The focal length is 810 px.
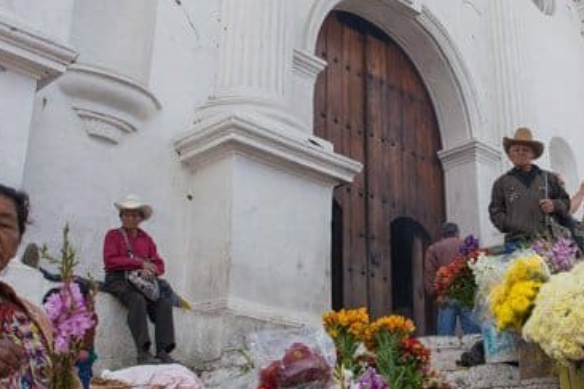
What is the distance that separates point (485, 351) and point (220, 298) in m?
2.33

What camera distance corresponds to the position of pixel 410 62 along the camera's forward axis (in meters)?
11.5

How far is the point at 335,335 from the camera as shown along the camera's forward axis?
185 inches

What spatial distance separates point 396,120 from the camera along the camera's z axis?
11029mm

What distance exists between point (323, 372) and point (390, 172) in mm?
7245

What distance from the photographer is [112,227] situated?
289 inches

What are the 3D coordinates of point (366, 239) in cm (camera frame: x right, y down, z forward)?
(93, 56, 1003)

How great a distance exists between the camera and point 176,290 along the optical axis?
7574 mm

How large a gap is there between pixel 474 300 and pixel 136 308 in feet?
9.07

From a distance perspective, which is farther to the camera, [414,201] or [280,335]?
[414,201]

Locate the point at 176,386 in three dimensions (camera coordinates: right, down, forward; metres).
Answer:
(-0.61, 1.04, 4.55)

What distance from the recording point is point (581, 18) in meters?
14.4

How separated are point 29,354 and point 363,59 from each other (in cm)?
881

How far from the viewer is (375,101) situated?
10.9 meters

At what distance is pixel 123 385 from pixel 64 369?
7.75ft

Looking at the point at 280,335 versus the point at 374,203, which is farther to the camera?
the point at 374,203

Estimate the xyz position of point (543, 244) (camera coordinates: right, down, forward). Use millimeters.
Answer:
(2051, 415, 6413)

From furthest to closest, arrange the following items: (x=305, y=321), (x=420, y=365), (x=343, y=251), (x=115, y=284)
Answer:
(x=343, y=251) > (x=305, y=321) > (x=115, y=284) > (x=420, y=365)

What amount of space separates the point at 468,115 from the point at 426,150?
2.58ft

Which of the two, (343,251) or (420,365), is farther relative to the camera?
(343,251)

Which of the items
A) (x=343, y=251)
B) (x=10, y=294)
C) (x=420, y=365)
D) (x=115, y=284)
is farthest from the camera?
(x=343, y=251)

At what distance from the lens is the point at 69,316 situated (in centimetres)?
227

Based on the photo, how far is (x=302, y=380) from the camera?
11.7 ft
